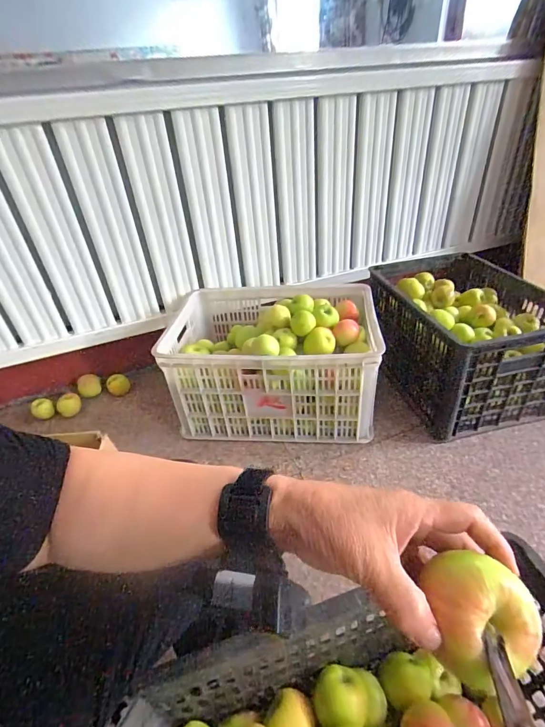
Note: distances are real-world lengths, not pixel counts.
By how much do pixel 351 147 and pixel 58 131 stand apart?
2.717ft

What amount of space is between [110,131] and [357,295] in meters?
0.758

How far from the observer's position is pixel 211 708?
1.359 feet

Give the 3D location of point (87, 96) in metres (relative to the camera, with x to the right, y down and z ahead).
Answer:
(-0.423, -0.611, 0.847)

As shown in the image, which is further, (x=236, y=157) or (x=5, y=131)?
(x=236, y=157)

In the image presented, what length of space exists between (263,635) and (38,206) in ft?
3.552

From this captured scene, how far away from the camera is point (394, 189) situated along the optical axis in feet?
4.374

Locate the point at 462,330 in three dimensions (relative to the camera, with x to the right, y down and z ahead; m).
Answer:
(0.475, -0.082, 0.927)

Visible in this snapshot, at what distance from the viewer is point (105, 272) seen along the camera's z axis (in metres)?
1.114

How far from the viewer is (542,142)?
50.62 inches

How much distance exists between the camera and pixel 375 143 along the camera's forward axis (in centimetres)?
118.2

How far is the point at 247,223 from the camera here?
1.556m

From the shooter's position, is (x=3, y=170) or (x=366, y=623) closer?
(x=366, y=623)

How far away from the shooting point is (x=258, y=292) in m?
1.131

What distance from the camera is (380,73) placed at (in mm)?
982

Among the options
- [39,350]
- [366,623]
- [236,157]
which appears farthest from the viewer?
[236,157]

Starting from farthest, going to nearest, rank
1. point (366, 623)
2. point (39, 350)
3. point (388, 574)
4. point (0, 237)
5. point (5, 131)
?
point (39, 350) > point (0, 237) > point (5, 131) > point (366, 623) > point (388, 574)

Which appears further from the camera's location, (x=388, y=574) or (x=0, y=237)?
(x=0, y=237)

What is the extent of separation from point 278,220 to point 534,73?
0.923 m

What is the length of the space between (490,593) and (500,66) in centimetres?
145.2

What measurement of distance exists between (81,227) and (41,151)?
20.5cm

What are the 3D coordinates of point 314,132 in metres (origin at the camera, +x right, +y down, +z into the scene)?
(0.124, -0.679, 1.090)

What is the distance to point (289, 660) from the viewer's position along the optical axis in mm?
423
